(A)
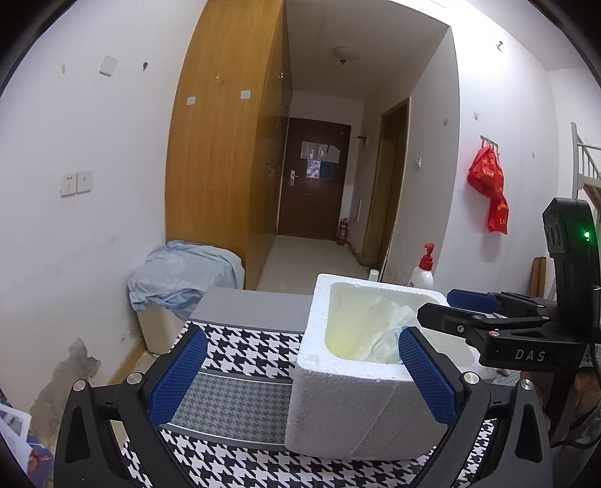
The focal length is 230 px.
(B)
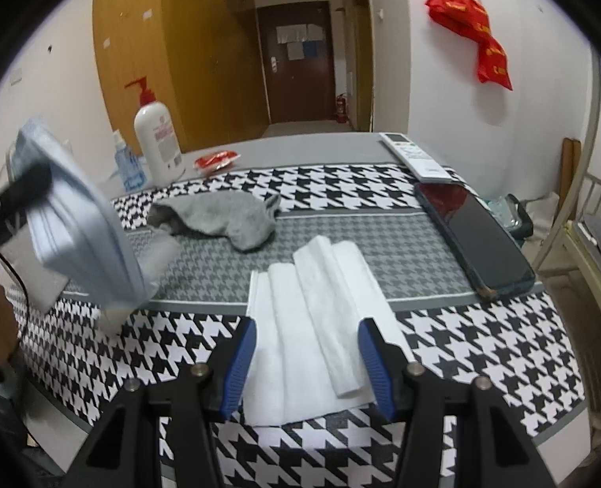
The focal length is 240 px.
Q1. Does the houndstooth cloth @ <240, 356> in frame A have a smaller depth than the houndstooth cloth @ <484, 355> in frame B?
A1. No

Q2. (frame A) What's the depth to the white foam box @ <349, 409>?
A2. 15.2 cm

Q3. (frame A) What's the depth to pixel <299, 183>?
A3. 372.6 cm

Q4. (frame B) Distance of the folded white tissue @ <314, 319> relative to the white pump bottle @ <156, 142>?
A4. 35.7 cm

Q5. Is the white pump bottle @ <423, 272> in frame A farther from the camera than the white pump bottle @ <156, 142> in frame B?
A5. Yes

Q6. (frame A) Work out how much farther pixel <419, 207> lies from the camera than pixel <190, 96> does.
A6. 59.6 cm

